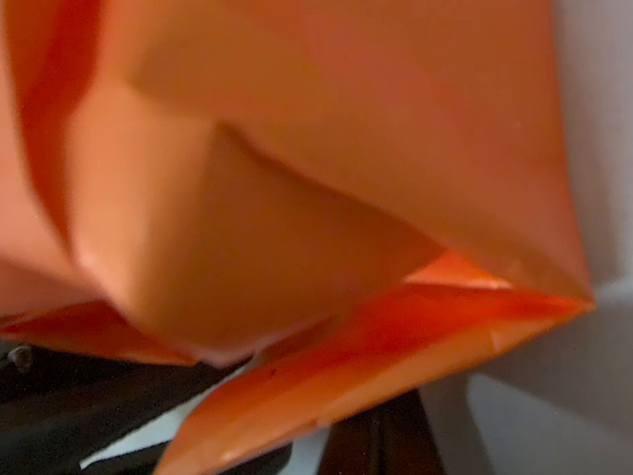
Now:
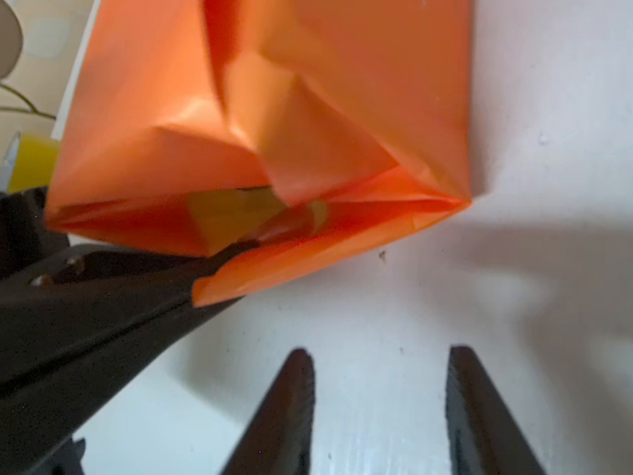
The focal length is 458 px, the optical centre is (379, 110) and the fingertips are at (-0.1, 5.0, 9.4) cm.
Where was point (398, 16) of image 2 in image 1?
out of view
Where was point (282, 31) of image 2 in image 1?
[181, 33]
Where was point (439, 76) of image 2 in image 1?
[516, 81]
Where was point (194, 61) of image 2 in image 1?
[2, 121]
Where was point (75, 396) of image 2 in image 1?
out of view
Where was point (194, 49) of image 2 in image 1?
out of view
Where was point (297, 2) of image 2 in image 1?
out of view
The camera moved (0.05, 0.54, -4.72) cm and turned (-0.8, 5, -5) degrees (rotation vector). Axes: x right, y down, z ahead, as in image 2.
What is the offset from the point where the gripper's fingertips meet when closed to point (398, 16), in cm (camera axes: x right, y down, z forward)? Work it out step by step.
Match in image 1: out of view, so can't triangulate
Estimated depth: about 11.6 cm
Right of the camera: about 0.5 cm
Down from the camera: about -2.2 cm
Offset = (right, down, depth) - fingertips = (0.5, -2.2, 11.6) - (-0.1, 5.0, 9.4) = (0.6, -7.2, 2.2) cm
If I closed now, would that point be between the fingertips? no
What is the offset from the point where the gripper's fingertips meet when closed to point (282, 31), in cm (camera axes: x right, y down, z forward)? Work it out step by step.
Match in image 1: (181, 33)
Lens distortion: small
With the camera's turn undone = (181, 33) rotated by (0.8, -5, 5) degrees = (139, 3)
Shift in x = 139 - 282 = -143 px
Pixels from centre = 139 - 379 = -240 px
Depth = (focal length * move right - pixels from centre * move ahead) / shift = (458 * 0.05 - (-240) * (-4.72)) / (-143) = (22.9 - 1132.8) / (-143) = -1109.9 / (-143) = 7.8 cm
Right of the camera = (x - centre x) * depth / focal length = (282 - 379) * 7.8 / 458 = -1.7 cm
Down from the camera = (y - centre y) * depth / focal length = (31 - 110) * 7.8 / 458 = -1.3 cm
Offset = (right, down, depth) - fingertips = (-1.7, -1.3, 7.8) - (-0.1, 5.0, 9.4) = (-1.6, -6.3, -1.6) cm
If I closed now, would that point be between the fingertips? no
